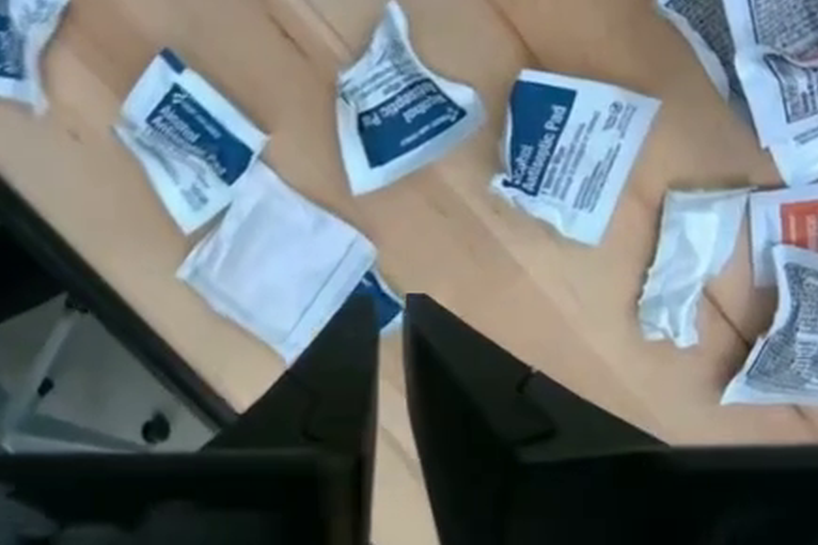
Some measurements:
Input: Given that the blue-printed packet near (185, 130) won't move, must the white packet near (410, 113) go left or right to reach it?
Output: left
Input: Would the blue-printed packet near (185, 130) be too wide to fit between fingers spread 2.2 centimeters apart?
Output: Yep.
